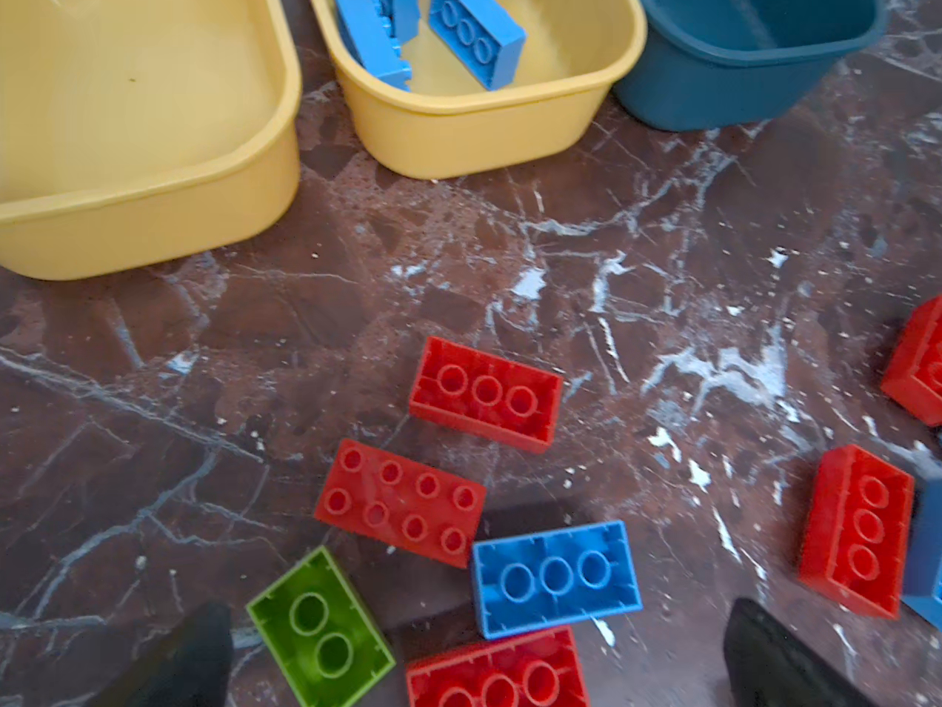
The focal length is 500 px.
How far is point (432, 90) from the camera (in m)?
0.301
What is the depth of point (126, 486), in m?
0.208
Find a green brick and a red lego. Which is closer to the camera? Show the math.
Green brick: pixel (319, 631), depth ≈ 18.4 cm
Red lego: pixel (857, 526), depth ≈ 22.7 cm
Comparison: 18.4 < 22.7
Closer: green brick
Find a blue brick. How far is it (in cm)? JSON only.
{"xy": [551, 579], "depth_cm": 20.5}
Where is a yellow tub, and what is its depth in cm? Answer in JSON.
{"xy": [62, 75], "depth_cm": 26.8}
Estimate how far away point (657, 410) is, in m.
0.256
